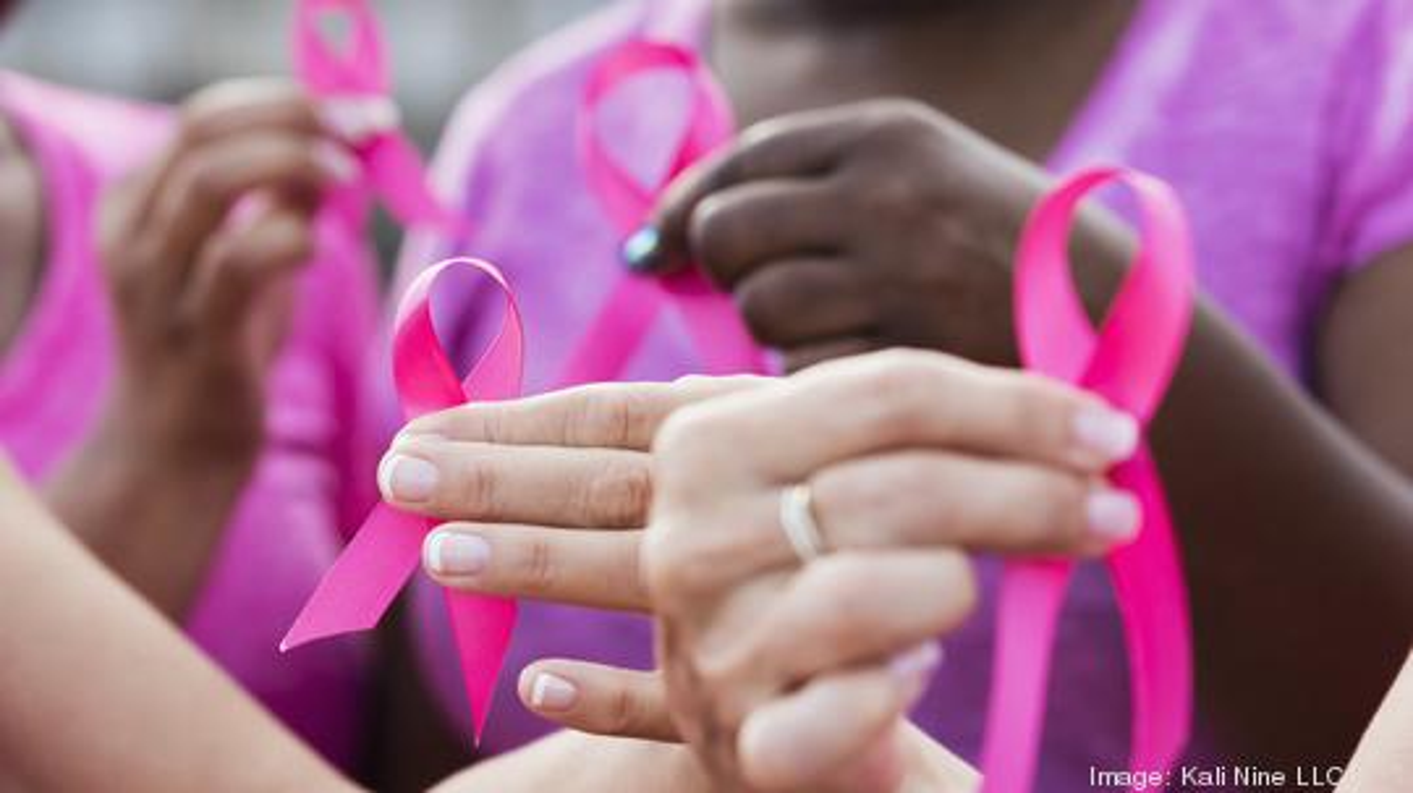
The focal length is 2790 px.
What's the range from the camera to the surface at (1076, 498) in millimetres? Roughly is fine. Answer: Its depth is about 608 mm.
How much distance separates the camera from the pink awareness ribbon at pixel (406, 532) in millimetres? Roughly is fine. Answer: The pink awareness ribbon at pixel (406, 532) sits about 716 mm away.
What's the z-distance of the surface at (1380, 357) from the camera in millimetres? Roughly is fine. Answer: Roughly 946 mm from the viewpoint.
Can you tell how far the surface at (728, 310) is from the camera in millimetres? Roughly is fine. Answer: I'd estimate 927 mm.
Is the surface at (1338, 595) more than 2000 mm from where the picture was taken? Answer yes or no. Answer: No
